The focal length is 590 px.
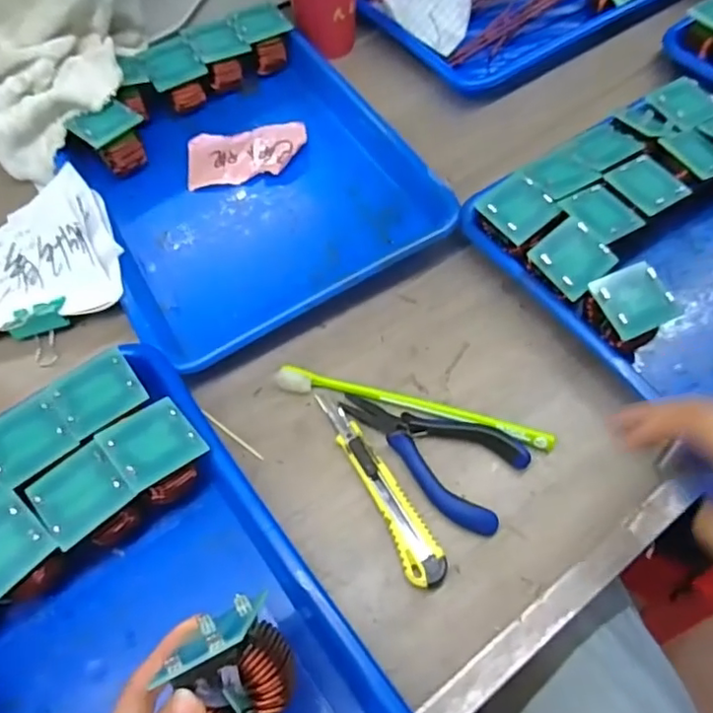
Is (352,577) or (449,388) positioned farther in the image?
(449,388)

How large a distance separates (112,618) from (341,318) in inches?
9.60

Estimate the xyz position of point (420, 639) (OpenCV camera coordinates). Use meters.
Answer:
(0.036, 0.161, 0.327)

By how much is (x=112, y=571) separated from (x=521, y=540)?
0.813 ft

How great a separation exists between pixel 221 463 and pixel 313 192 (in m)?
0.249

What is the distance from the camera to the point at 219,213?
497 millimetres

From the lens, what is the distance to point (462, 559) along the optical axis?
347 mm

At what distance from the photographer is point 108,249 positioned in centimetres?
43.6

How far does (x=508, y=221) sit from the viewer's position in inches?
16.35

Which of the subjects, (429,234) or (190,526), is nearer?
(190,526)

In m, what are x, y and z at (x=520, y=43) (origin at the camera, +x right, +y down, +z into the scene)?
(0.163, -0.311, 0.586)

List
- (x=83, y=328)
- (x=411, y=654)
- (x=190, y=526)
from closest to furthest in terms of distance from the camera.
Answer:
1. (x=411, y=654)
2. (x=190, y=526)
3. (x=83, y=328)

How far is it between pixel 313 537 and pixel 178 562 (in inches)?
3.21

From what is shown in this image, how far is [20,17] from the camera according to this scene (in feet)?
1.544

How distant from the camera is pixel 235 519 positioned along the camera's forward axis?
1.186ft

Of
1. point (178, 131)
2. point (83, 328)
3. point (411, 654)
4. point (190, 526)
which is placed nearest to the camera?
point (411, 654)

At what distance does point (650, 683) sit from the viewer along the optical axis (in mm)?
385

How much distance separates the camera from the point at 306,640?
1.077ft

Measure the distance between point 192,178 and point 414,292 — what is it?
0.225 meters

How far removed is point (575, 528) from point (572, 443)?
0.180 ft

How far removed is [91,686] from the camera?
32.5cm

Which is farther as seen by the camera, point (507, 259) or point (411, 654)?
point (507, 259)

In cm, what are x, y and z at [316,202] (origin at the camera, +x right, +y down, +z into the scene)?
(-3.3, -12.6, 48.7)
